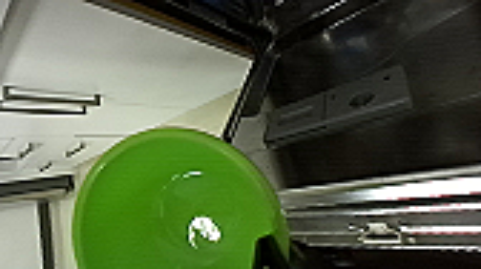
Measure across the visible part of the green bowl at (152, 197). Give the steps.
Real size ≈ 12.7 cm
Opposite edges: (78, 197), (276, 197)
Apparent size = 276 - 78 = 198 px
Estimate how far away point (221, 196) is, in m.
0.185
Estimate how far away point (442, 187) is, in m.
0.222
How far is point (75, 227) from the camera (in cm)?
15.7
